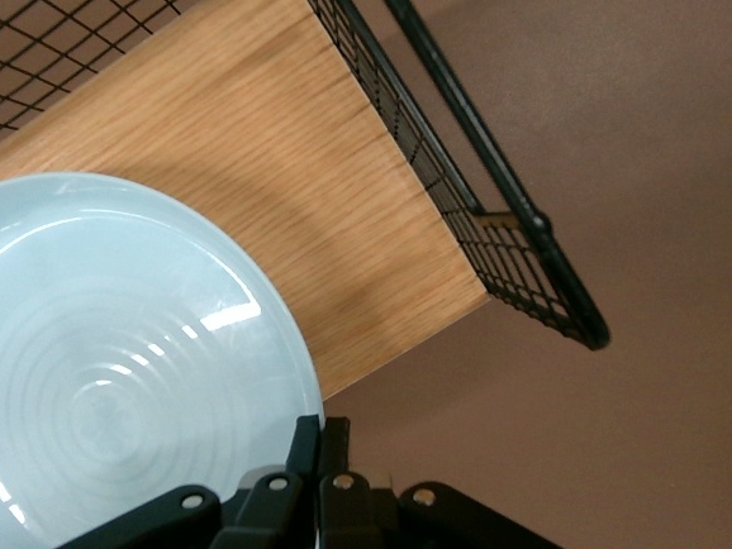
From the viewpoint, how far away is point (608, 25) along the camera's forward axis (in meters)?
0.324

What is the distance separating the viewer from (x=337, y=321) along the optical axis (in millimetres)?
188

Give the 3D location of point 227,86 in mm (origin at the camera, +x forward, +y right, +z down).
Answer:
(178, -51, -70)

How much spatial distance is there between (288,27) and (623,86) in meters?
0.255

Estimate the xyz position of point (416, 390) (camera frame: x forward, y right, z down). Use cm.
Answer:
(35.4, 3.6, 8.3)

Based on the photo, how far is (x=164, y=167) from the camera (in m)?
0.182

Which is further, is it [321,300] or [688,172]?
[688,172]

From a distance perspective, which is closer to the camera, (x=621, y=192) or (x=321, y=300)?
(x=321, y=300)

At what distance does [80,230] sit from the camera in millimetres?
164

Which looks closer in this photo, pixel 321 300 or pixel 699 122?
pixel 321 300

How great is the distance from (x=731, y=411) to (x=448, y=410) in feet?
0.650

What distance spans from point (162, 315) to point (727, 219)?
36.2 centimetres

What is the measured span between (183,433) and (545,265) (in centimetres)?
14.4

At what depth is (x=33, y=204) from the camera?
0.158m

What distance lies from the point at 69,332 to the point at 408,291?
0.124m

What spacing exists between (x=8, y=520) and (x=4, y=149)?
139 millimetres

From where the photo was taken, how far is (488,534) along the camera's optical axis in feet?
0.320

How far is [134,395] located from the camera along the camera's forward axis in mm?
178

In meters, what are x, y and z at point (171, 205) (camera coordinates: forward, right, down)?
(0.151, -0.061, -0.022)

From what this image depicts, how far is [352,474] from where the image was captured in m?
0.121

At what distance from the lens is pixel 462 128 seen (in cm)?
9.4
